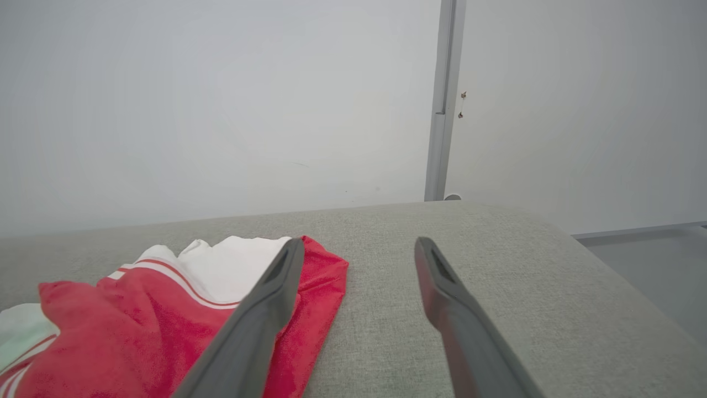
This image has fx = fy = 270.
Measured from the camera, pixel 354,239 is 30.9 centimetres away.
Of pixel 615,359 and pixel 237,87, the one sitting further away is pixel 237,87.
The distance between the lens and pixel 143,111 is 43.5 centimetres.
